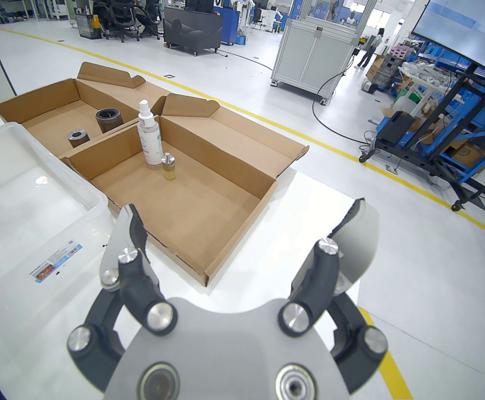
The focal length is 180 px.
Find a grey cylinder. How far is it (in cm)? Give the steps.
Location: (108, 118)
Edges: (98, 123), (119, 113)
Size in the image = √((119 − 98)² + (123 − 113)²) = 23 px
Physical size ≈ 5.0 cm
Distance from the camera = focal length × physical size / size in the image = 180 × 5.0 / 23 = 39.1 cm
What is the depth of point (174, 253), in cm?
25.7
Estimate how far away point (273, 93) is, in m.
2.58
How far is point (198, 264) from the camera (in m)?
0.29
